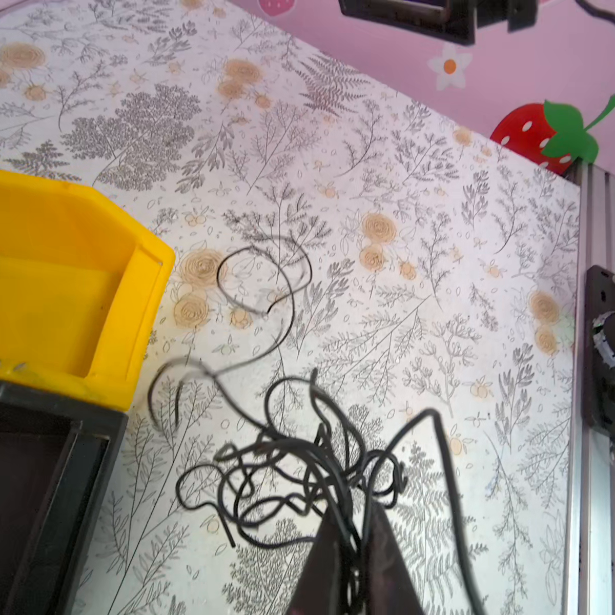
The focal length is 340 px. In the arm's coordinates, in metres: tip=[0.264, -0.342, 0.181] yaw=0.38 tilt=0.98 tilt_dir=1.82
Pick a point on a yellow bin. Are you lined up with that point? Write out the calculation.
Yellow bin: pixel (24, 276)
Where the gripper would land if it went straight down: (305, 525)
Offset right in the picture ≈ -0.226 m
Offset up in the picture ≈ 0.158 m
Picture right, in the arm's axes = (cos(yaw), sin(yaw)) = (cos(0.38), sin(0.38)) = (0.929, 0.371)
Picture up, in the arm's axes = (-sin(yaw), cos(yaw)) = (-0.371, 0.929)
Move = offset right * picture right + offset up * picture up = -0.226 * (0.929, 0.371) + 0.158 * (-0.371, 0.929) = (-0.269, 0.063) m
Goal = tip + move = (0.264, -0.342) + (-0.269, 0.063) = (-0.005, -0.279) m
Distance to move = sqrt((-0.269)^2 + 0.063^2) = 0.276 m
Lined up (within 0.02 m)? 0.276 >= 0.02, so no
